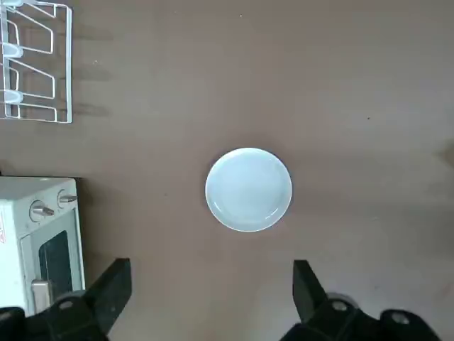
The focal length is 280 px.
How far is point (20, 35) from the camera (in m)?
0.553
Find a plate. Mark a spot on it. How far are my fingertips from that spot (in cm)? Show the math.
Where the fingertips would meet: pixel (213, 263), depth ≈ 15.6 cm
Plate: pixel (248, 187), depth ≈ 59.7 cm
Forward = object depth − fingertip depth = 59.7 − 15.6 = 44.1 cm
Right of the fingertips ≈ 5.2 cm
Down from the fingertips ≈ -2.2 cm
Distance = √(forward² + right² + down²) = √(44.1² + 5.2² + (-2.2)²) = 44.5 cm
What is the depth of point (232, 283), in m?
0.650
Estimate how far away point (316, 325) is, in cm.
8.3
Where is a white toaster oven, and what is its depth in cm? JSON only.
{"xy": [41, 264], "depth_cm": 47.5}
